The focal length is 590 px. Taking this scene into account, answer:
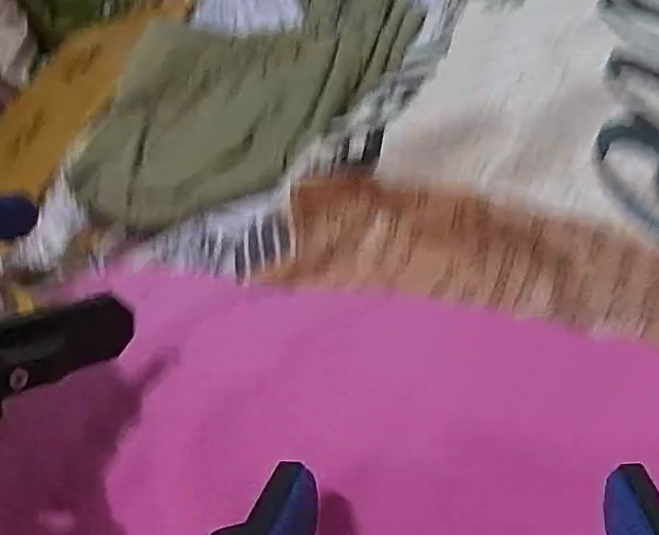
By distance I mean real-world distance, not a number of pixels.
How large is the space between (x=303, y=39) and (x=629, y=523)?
0.36 meters

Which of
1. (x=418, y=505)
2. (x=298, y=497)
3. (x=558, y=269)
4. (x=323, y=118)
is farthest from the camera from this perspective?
(x=323, y=118)

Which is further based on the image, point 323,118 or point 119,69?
point 119,69

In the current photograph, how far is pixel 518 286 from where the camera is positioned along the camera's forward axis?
0.647ft

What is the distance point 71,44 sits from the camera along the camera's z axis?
0.88 meters

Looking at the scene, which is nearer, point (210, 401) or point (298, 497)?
point (298, 497)

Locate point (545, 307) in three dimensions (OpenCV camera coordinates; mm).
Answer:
(73, 13, 189)

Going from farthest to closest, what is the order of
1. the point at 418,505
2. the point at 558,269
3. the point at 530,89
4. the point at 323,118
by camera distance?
the point at 323,118
the point at 530,89
the point at 558,269
the point at 418,505

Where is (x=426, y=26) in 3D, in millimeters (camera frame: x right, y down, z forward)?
(54, -153, 346)

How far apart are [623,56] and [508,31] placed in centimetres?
5.6

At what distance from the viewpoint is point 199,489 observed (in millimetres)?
147

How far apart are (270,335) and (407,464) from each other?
61mm

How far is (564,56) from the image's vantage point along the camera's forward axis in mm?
218

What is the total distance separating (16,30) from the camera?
155.0 cm

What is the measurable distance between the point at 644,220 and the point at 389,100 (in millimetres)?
126

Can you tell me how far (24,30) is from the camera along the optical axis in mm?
1564

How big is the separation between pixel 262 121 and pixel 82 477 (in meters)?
0.24

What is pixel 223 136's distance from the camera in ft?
1.20

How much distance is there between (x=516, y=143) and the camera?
0.21 meters

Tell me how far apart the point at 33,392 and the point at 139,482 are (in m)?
0.06

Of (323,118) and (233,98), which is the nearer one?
(323,118)

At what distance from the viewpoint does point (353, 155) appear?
0.24 meters

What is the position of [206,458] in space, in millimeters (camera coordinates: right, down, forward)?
(-35, 51, 152)
